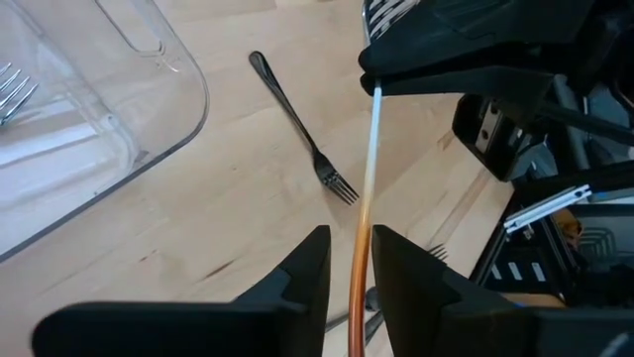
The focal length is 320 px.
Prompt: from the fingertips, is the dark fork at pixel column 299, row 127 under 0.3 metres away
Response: yes

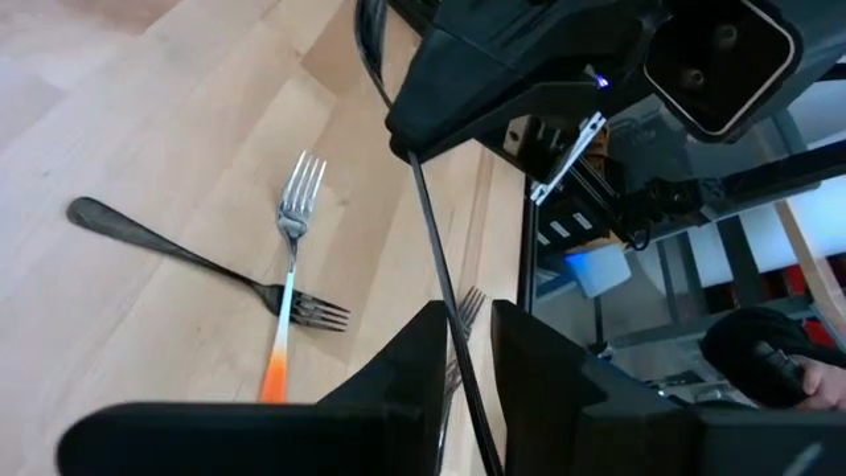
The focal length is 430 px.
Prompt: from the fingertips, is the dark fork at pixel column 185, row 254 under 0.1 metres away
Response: no

